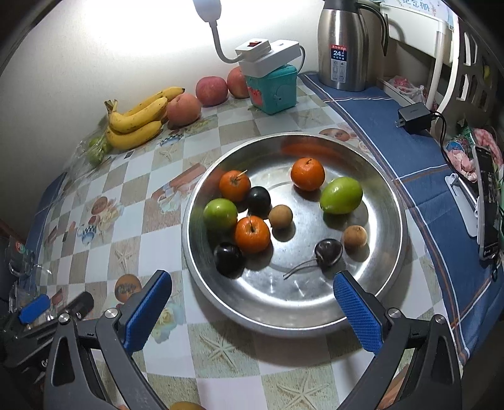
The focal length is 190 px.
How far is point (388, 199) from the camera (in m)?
0.172
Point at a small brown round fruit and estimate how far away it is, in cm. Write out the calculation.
Location: (280, 215)
Endpoints: (268, 216), (292, 216)
Span in pixels = 292 - 268 = 24 px
Physical span ≈ 2.5 cm
Depth = focal length × physical span / span in pixels = 190 × 2.5 / 24 = 19.8 cm
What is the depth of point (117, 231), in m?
0.252
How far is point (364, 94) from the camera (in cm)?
33.2
